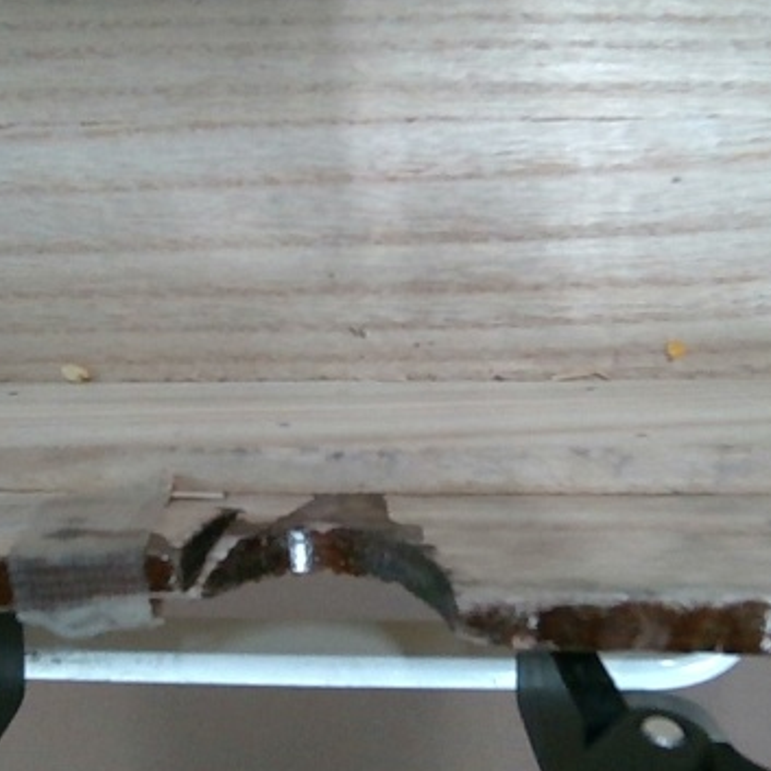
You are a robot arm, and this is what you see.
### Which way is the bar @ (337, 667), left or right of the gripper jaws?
Hmm, right.

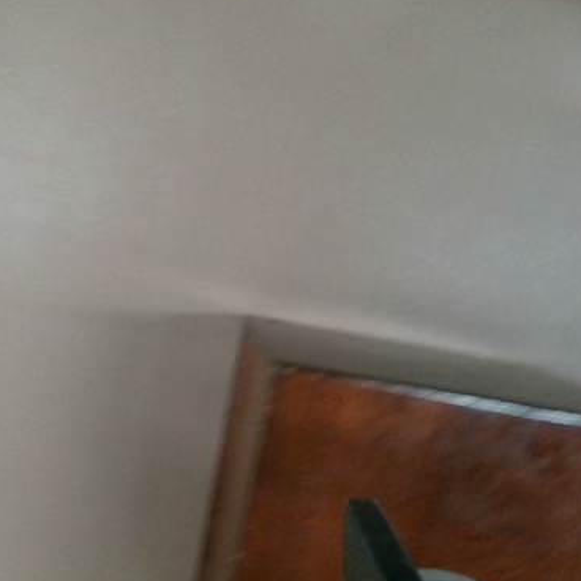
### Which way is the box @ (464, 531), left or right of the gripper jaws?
Hmm, right.

